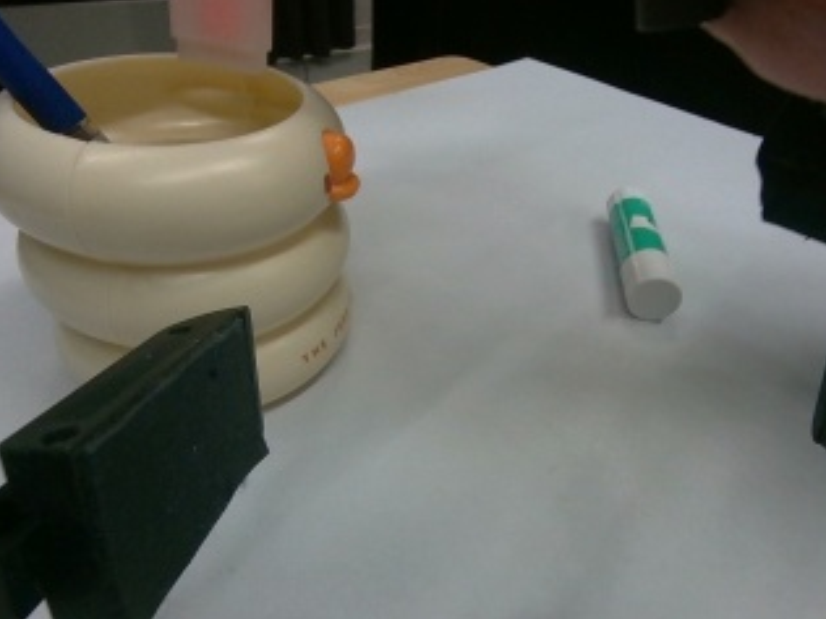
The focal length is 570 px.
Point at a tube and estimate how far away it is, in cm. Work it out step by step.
Pixel: (641, 254)
Edge pixels: (617, 264), (664, 248)
Size in pixels = √((664 − 617)² + (264 − 248)²) = 50 px
True size ≈ 2.4 cm
Depth = focal length × true size ÷ size in pixels = 570 × 2.4 ÷ 50 = 27.4 cm
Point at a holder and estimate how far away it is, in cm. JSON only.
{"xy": [176, 218], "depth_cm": 14.5}
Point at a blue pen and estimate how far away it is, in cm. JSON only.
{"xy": [9, 56], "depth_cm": 14.7}
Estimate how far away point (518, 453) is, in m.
0.206
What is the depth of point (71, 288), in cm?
16.1
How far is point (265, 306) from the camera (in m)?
0.175
